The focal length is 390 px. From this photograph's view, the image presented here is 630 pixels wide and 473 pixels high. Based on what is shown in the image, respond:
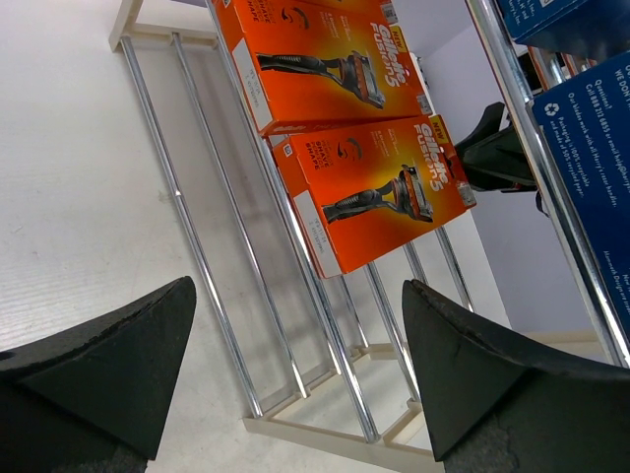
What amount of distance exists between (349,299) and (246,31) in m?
0.371

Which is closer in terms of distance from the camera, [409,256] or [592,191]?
[592,191]

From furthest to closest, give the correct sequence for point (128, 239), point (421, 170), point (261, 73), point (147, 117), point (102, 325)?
point (147, 117)
point (128, 239)
point (421, 170)
point (261, 73)
point (102, 325)

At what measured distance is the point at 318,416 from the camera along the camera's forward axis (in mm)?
464

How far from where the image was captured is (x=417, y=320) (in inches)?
5.14

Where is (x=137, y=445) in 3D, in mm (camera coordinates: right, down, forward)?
(-47, 54, 102)

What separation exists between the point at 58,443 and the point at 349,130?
0.262 meters

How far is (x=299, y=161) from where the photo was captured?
0.834 feet

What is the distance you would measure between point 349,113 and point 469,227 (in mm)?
570

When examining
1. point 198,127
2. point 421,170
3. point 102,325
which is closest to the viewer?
point 102,325

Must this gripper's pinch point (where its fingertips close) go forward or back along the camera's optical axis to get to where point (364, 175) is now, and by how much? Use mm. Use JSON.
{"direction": "forward", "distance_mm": 139}

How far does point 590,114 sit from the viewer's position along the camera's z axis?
13.1 cm

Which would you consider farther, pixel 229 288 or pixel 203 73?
pixel 203 73

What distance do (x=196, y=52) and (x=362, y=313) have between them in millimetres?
411

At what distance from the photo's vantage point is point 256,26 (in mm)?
260

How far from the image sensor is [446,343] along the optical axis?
0.336 ft

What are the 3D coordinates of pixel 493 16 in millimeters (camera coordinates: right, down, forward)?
(70, -87, 147)

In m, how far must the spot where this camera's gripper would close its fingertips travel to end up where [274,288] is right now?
0.328

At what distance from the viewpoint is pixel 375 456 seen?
26.3cm

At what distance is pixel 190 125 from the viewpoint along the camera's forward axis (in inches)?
18.04

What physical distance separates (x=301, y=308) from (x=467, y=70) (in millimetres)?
657

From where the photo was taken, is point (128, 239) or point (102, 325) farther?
point (128, 239)

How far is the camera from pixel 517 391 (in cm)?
6.7

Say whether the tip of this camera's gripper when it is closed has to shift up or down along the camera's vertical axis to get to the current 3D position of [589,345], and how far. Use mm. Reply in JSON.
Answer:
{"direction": "down", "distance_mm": 67}

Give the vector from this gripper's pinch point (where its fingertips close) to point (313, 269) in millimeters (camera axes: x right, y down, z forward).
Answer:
(5, 3, 123)

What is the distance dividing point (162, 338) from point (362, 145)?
222mm

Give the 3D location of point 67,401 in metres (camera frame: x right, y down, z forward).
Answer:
(-0.047, 0.031, 0.073)
